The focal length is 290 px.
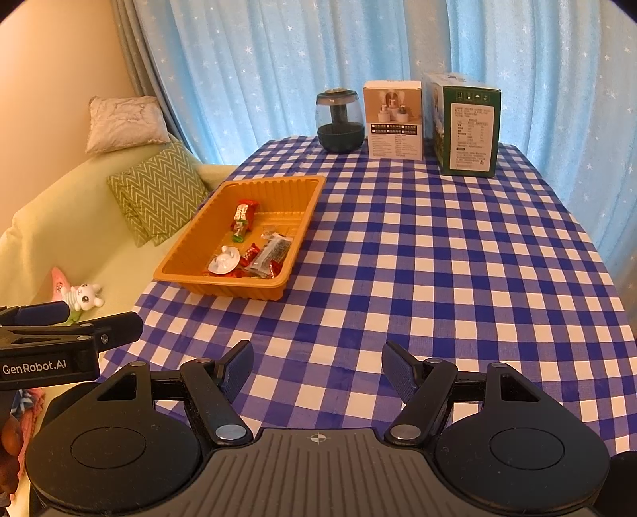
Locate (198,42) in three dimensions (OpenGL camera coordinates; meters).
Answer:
(-0.532, 1.037, -0.943)

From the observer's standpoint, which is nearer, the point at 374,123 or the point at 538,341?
the point at 538,341

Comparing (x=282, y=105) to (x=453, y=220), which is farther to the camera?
(x=282, y=105)

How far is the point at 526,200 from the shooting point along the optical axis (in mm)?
483

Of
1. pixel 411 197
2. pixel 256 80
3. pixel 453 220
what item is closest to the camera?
pixel 453 220

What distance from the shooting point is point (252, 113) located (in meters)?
1.109

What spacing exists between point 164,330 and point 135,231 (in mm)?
1042

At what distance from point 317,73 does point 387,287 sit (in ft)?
2.845

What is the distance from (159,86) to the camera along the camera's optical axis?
45.79 inches

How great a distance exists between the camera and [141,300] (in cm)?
45.1

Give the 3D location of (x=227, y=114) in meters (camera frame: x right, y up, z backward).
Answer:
(-0.426, 0.757, -1.208)

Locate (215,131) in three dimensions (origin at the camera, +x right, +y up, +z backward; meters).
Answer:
(-0.514, 0.720, -1.300)

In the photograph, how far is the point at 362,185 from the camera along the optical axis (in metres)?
0.596

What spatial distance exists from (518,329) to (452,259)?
0.148 meters

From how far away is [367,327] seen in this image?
1.176 ft

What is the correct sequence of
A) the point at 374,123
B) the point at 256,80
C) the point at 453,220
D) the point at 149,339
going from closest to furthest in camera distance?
the point at 149,339
the point at 453,220
the point at 374,123
the point at 256,80

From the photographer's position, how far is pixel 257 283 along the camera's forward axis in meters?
0.351

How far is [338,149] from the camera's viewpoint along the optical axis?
0.730 metres

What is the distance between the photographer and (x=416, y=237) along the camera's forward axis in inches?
18.14

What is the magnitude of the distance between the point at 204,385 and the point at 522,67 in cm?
95.2

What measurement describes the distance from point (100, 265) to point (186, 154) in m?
0.682

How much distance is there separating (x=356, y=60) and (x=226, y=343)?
91.6 centimetres

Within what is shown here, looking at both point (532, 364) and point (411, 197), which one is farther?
point (411, 197)
